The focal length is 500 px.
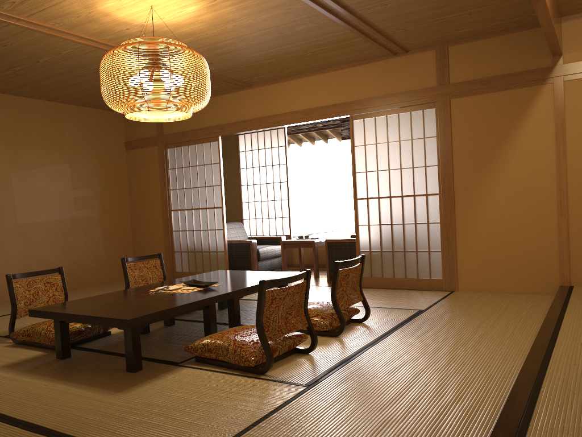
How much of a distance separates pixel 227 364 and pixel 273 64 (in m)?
3.56

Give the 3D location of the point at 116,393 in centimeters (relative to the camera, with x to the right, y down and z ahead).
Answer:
(-94, 88, 270)

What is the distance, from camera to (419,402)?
2.36 m

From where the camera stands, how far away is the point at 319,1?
151 inches

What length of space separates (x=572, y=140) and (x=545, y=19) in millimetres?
1386

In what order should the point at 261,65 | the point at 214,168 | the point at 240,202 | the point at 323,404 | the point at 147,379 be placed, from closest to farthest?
the point at 323,404
the point at 147,379
the point at 261,65
the point at 240,202
the point at 214,168

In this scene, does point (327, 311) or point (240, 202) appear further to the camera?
point (240, 202)

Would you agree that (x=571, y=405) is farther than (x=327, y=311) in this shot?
No

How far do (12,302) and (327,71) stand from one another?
394 cm

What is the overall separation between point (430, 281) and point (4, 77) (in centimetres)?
501

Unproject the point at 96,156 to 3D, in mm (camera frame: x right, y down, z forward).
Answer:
(-2758, -1028, 7161)

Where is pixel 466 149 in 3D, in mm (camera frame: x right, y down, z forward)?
(1744, -779, 4995)

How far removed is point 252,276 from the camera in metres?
4.44

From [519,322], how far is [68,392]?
309 cm

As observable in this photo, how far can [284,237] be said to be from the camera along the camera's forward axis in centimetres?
760

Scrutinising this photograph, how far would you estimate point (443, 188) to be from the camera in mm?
5129

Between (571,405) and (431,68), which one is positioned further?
(431,68)

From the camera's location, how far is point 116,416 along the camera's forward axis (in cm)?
239

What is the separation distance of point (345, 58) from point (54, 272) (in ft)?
11.7

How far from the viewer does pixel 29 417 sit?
244 centimetres

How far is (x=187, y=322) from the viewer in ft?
14.4

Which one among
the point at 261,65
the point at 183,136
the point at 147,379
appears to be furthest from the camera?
the point at 183,136

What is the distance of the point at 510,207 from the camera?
15.8ft
